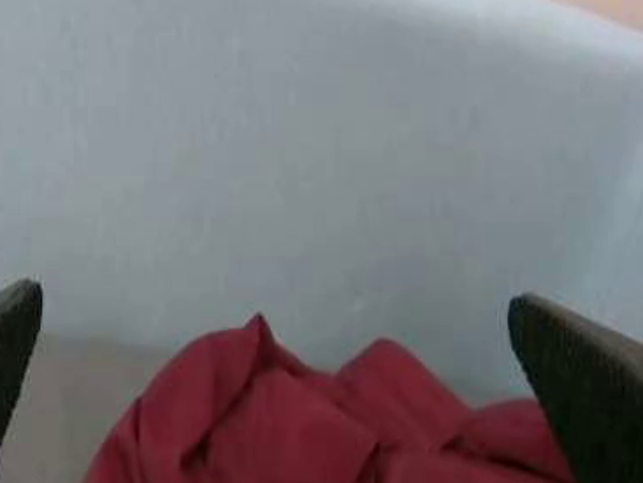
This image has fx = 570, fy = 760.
camera to point (498,246) distance pls
Report lengths in cm. Digits only. Answer: 78.4
Distance of point (50,51) from the lens (cm)? Digits only. Answer: 58.2
What's the camera depth reading for point (108,150) (cm)? Digits only. Answer: 62.6
Check which of point (143,471) and point (143,239) is farther from the camera. Answer: point (143,239)
From this vantage point, how far off is point (545,13) (cm)? Digits only. Answer: 74.4
how far away is point (401,144) from the camera in this shot
Report lengths in cm. Digits only. Answer: 71.4
